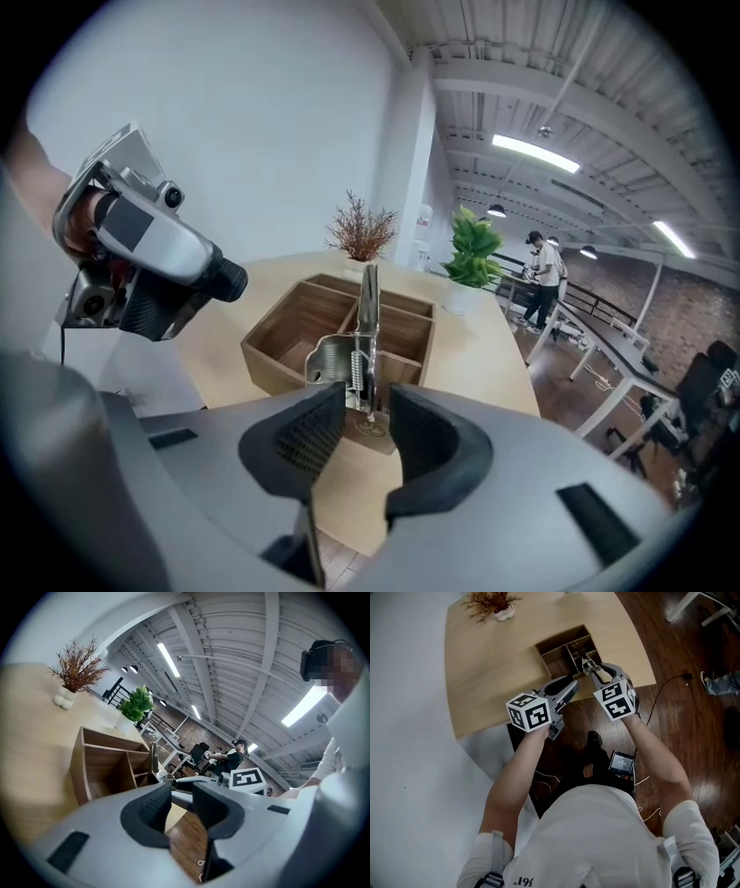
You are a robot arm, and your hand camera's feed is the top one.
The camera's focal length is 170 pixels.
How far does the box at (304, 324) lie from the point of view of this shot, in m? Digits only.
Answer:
0.257
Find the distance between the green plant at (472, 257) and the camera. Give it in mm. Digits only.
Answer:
411
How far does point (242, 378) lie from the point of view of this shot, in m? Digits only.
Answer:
0.194
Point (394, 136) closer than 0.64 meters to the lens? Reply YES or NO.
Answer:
NO.
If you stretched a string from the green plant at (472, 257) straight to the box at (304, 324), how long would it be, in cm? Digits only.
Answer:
42.6
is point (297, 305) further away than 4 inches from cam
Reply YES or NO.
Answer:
YES.
